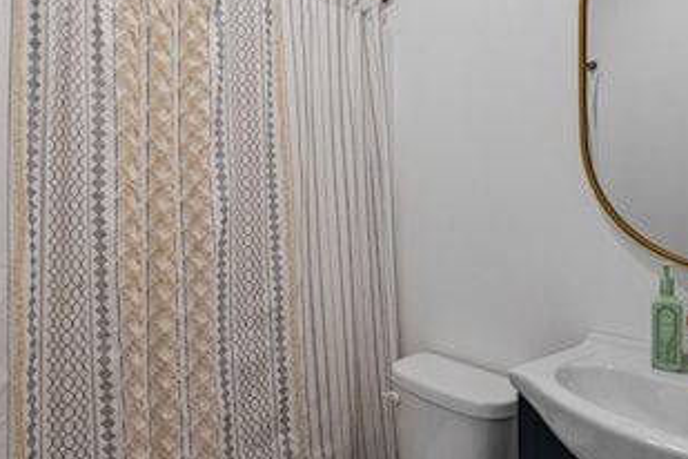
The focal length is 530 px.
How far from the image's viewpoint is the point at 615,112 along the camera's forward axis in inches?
44.2

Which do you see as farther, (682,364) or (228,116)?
(228,116)

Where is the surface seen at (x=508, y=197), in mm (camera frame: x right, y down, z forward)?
(448, -91, 1381)

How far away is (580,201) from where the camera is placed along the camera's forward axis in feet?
3.96

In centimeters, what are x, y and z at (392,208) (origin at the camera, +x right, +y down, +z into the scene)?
(18, -8, 180)

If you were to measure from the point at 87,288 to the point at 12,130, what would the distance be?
39cm

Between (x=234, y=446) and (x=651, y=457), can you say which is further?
(x=234, y=446)

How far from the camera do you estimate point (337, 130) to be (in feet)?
5.56

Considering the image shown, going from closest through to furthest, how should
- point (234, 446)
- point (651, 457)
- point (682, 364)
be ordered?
point (651, 457) → point (682, 364) → point (234, 446)

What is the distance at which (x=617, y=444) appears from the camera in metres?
0.77

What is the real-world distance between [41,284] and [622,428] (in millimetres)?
1204

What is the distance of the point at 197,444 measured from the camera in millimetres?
1481

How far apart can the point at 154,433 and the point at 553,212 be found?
44.6 inches

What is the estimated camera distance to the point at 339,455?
67.9 inches

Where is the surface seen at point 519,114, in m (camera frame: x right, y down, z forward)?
(0.47, -0.30, 1.33)

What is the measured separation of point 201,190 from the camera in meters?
1.47

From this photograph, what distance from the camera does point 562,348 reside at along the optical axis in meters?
1.27

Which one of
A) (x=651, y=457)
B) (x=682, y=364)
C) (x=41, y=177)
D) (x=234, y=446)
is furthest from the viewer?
(x=234, y=446)

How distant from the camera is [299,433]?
165 centimetres

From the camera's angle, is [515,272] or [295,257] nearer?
[515,272]

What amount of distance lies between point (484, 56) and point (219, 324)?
1031 millimetres

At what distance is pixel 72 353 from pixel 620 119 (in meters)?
1.36

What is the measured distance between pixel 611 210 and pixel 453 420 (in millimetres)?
637
